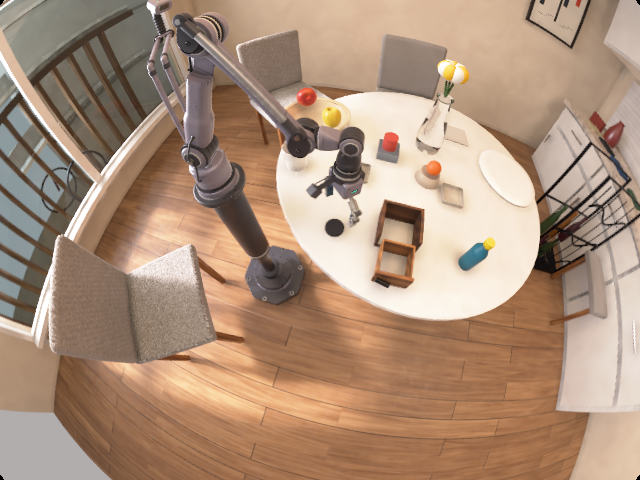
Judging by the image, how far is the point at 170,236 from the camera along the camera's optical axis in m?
1.617

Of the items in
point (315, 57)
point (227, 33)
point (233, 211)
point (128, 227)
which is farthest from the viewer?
point (315, 57)

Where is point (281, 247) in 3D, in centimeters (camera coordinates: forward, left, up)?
(149.8, 24.3, -4.7)

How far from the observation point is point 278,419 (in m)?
1.071

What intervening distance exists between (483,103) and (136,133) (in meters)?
3.699

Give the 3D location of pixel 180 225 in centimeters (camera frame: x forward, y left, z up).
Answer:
(165.7, 109.5, 11.4)

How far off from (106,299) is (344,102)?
1.468 meters

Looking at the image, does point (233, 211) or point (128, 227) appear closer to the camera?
point (233, 211)

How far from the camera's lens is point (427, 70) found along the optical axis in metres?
1.333

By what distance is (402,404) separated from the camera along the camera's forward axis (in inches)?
42.68

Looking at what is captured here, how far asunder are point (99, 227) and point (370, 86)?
10.616 feet

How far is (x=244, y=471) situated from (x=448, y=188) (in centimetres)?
184.1

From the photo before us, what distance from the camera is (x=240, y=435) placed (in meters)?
1.015

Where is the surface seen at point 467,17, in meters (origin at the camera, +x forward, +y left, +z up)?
(1.200, -1.357, 2.048)

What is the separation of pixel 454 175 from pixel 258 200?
133.7 centimetres

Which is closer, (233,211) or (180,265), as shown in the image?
(233,211)

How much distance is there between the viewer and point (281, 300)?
4.417 ft

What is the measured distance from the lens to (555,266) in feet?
4.417

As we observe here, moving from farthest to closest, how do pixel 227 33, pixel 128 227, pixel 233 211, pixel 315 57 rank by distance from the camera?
pixel 315 57 → pixel 128 227 → pixel 233 211 → pixel 227 33

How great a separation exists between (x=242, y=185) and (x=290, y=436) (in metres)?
1.319

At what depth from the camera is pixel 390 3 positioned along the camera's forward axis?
1.364 meters

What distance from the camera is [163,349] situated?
80.6 centimetres

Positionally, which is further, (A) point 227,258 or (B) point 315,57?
(B) point 315,57
